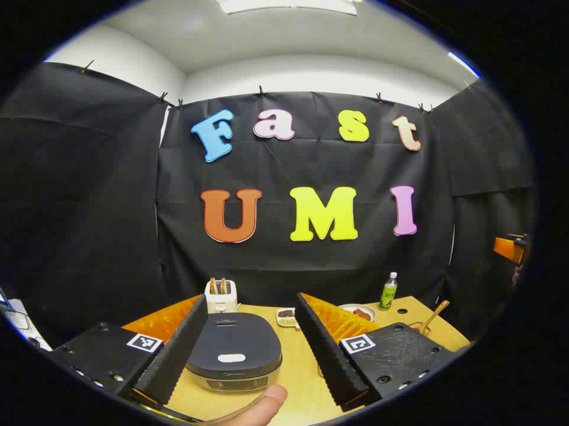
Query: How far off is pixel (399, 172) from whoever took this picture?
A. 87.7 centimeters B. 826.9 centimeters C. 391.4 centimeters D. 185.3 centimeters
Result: A
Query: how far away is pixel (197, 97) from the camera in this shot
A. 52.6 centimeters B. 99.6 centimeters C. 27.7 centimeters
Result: B
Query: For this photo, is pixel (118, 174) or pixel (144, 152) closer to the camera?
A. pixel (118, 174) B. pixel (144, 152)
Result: A
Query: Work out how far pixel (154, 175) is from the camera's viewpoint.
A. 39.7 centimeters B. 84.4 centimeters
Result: B
